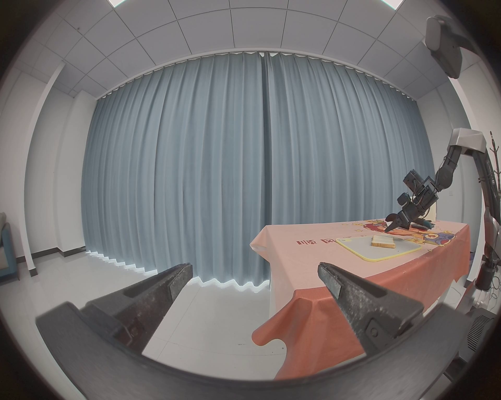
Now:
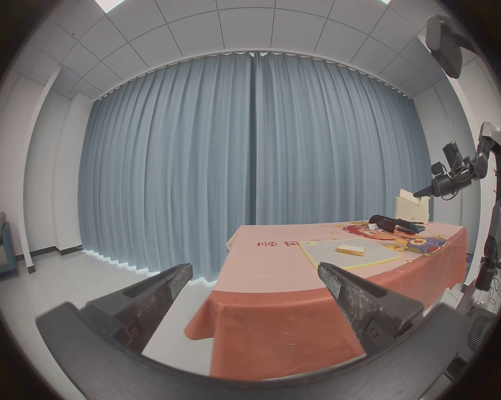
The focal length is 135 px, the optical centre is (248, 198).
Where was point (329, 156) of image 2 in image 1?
[340, 157]
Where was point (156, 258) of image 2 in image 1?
[166, 260]
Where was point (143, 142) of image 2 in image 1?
[152, 140]
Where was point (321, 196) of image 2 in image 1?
[333, 196]
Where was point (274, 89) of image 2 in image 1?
[287, 90]
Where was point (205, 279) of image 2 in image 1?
[218, 280]
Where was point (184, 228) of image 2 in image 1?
[196, 229]
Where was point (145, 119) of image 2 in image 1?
[153, 117]
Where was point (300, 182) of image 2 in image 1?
[314, 183]
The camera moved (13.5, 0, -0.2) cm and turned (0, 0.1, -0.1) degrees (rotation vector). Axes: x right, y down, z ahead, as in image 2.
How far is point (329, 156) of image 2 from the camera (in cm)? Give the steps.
Same point in image 1: (340, 157)
Lens distortion: too large to triangulate
Depth by eye ~ 120.4 cm
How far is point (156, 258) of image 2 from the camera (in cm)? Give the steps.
Same point in image 1: (166, 260)
Lens distortion: too large to triangulate
Depth by eye ~ 130.5 cm
